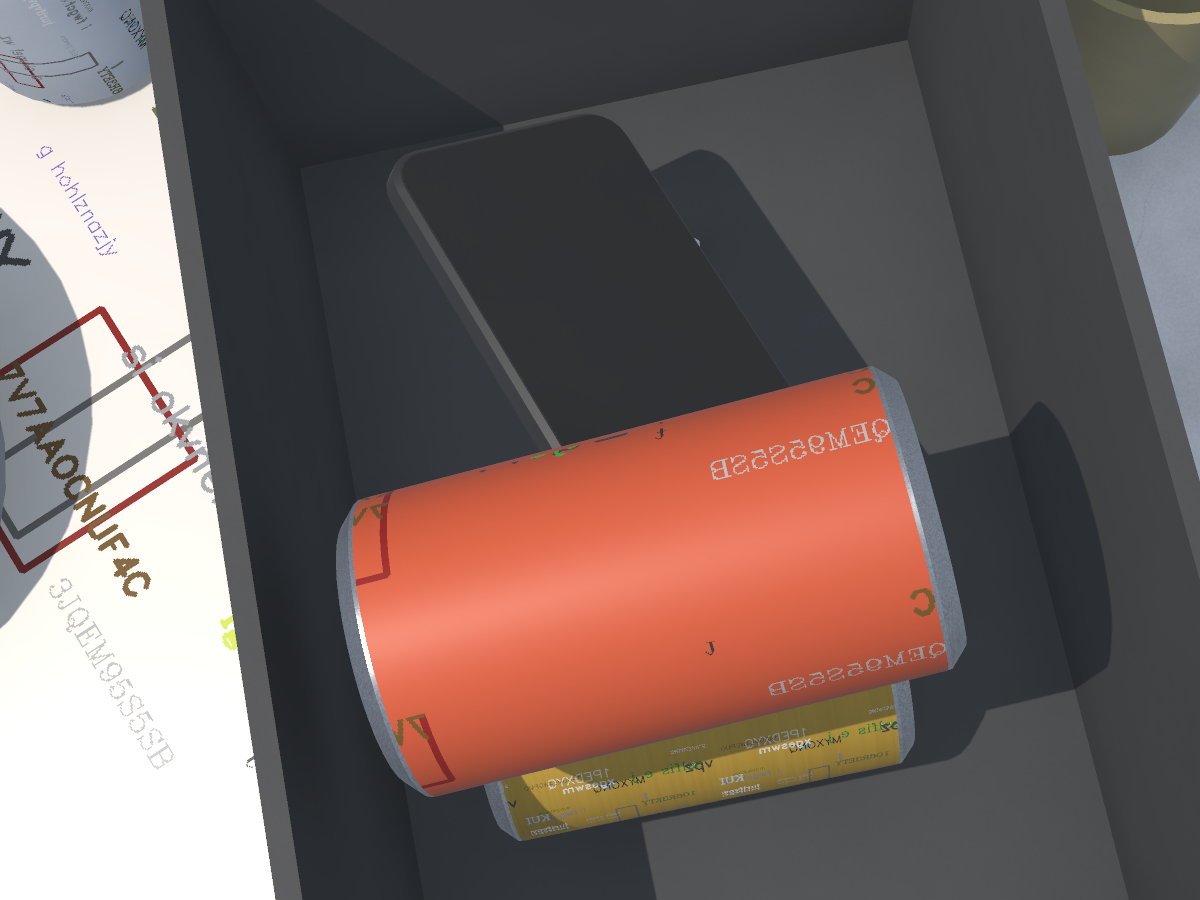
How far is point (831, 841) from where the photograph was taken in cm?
57.5

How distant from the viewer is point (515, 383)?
0.497 m

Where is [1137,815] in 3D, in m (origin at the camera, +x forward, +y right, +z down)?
(0.530, 0.137, 0.093)

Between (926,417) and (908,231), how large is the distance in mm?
57

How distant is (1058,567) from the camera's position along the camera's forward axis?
567mm

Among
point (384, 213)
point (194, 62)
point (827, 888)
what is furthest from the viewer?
point (384, 213)

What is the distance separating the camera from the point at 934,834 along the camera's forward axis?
1.882 feet

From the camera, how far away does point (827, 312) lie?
614mm

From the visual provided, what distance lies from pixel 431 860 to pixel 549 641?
0.187 m

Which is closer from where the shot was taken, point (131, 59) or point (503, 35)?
point (503, 35)

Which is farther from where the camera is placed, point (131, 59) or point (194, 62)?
point (131, 59)

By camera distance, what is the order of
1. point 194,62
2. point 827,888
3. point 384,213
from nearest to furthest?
1. point 194,62
2. point 827,888
3. point 384,213

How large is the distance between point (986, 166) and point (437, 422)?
0.176 metres

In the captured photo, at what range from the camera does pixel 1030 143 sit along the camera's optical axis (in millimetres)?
492

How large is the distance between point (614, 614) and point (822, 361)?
21.4 centimetres

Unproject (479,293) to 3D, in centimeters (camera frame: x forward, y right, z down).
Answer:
(50.6, -2.9, -3.8)

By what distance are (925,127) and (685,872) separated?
23.2 cm

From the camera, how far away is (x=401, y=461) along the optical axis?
0.612 m

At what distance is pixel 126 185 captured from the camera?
2.111 feet

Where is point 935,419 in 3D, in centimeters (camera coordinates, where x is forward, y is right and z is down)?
(60.3, 9.7, -0.9)

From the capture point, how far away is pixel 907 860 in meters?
0.573

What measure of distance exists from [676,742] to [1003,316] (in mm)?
152
